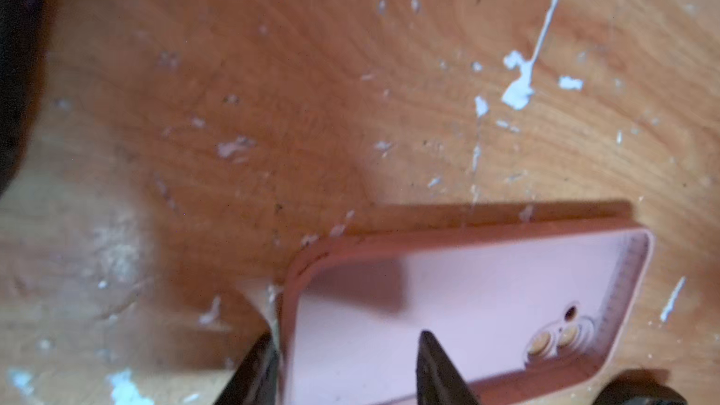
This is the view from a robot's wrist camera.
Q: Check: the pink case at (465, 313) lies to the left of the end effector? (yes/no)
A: no
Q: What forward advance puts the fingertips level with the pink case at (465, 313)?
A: approx. 21 millimeters
